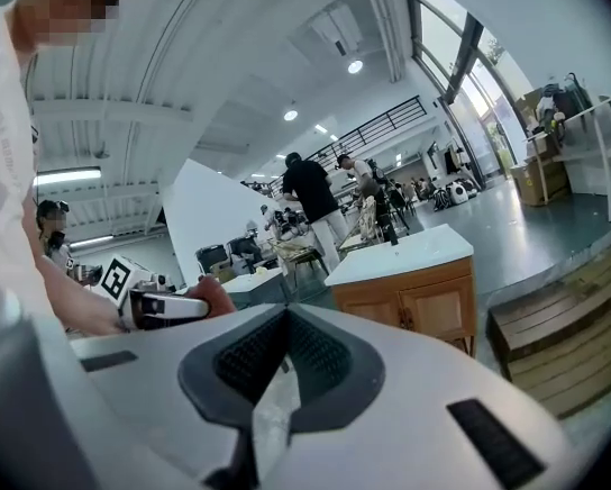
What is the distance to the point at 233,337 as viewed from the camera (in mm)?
66

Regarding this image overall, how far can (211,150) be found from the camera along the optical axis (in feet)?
16.157

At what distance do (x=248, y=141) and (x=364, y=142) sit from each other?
4.398 metres

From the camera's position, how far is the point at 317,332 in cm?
7.8

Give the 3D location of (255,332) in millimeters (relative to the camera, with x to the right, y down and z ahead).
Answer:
(-23, 43, 77)

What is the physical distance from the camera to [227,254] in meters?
3.473

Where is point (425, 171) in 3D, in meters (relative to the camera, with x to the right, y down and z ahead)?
(3.948, -2.277, 4.623)

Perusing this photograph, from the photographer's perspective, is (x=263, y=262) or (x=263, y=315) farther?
(x=263, y=262)

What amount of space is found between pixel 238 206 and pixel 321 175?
3399mm

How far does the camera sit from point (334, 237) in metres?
1.825

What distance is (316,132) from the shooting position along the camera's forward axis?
5465 millimetres

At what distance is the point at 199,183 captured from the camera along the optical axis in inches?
131.99

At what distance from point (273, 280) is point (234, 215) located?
3435mm

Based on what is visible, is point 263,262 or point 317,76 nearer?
point 263,262

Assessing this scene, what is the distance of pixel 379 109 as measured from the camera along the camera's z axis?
15.127 feet

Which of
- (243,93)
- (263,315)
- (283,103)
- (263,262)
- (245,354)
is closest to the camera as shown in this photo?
(245,354)

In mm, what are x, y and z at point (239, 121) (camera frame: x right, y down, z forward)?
(-2222, -4203, 4646)

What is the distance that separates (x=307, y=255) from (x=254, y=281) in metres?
0.797

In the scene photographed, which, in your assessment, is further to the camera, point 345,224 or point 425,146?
point 425,146

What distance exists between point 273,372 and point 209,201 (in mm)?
4256

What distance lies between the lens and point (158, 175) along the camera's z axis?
2300mm

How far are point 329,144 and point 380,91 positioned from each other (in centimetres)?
270.5

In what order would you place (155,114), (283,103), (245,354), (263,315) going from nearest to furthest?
1. (245,354)
2. (263,315)
3. (155,114)
4. (283,103)
